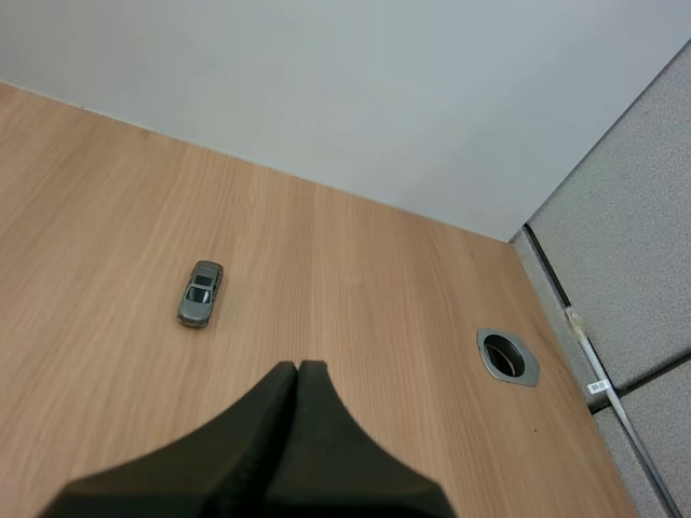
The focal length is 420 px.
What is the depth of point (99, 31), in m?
0.426
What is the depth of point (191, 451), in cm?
6.2
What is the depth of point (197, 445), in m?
0.065
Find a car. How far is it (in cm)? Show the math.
Position in the image: (200, 294)
Edge pixels: (186, 289), (215, 299)
Span in pixels = √((215 - 186)² + (299 - 289)²) = 31 px
Actual span ≈ 2.6 cm
Depth = focal length · actual span / span in pixels = 420 · 2.6 / 31 = 35.2 cm
